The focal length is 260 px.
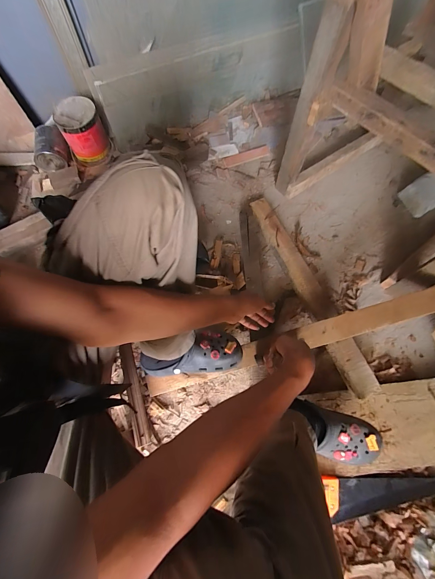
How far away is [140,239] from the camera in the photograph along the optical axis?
0.339 meters

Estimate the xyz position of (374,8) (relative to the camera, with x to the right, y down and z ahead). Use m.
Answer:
(0.290, -0.525, 0.492)

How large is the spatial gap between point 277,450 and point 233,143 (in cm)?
106.0

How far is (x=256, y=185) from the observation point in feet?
3.272

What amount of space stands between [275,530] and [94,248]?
38.1 cm

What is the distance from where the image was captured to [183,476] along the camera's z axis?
25.3 centimetres

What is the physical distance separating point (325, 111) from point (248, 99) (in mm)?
570

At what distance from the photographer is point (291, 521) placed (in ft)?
0.979

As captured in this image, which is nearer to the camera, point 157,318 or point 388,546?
point 157,318

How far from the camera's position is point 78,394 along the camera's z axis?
14.80 inches

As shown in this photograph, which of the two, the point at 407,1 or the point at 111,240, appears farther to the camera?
the point at 407,1

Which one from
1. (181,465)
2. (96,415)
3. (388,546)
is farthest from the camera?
(388,546)

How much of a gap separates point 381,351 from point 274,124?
0.928 m

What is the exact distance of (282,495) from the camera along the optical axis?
1.102 ft

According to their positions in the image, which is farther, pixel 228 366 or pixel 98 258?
pixel 228 366

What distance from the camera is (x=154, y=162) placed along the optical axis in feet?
1.029

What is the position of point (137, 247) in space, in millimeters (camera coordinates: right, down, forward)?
(-108, -56, 344)

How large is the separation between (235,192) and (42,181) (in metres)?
0.724

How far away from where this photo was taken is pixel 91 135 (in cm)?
93.5

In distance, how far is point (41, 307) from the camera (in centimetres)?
27.1

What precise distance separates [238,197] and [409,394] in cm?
80.0

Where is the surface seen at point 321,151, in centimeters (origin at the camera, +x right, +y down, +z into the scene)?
(41.7, -56.5, 107.4)

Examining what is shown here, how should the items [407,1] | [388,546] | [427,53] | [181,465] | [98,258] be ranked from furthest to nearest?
[407,1] > [427,53] > [388,546] > [98,258] > [181,465]
